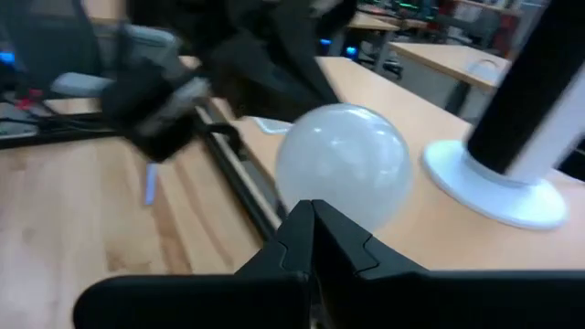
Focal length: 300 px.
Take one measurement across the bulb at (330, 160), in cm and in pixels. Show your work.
Actual span ≈ 6.4 cm
Edges: (280, 147), (411, 181)
Span in the image = √((411 − 280)² + (181 − 147)²) = 135 px
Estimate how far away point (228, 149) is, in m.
0.588
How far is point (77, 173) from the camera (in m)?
0.481
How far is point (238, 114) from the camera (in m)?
0.199
